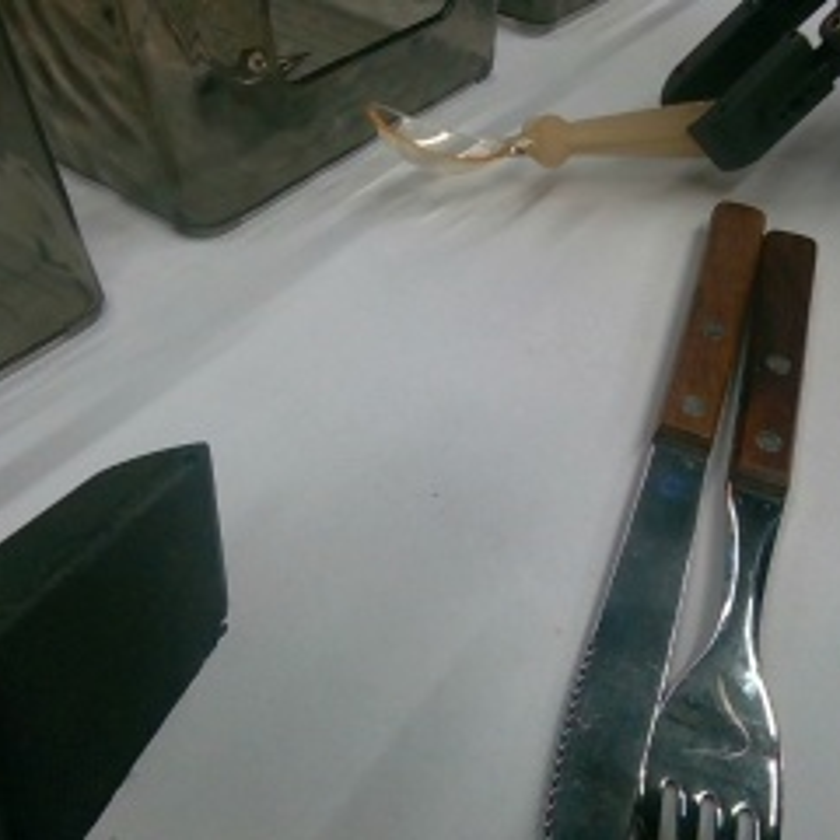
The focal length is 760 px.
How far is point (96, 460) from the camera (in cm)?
16.3
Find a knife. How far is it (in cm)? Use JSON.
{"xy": [624, 656], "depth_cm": 14.1}
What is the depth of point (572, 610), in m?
0.151
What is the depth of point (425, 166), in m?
0.249
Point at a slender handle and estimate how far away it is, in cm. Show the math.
Position in the image: (642, 131)
Edge pixels: (530, 141), (687, 129)
Span in the image = √((687 − 530)² + (141 − 129)²) = 157 px
Real span ≈ 4.9 cm
Distance = focal length × real span ÷ span in the image = 760 × 4.9 ÷ 157 = 23.7 cm
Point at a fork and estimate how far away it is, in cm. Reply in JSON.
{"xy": [712, 764], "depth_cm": 13.1}
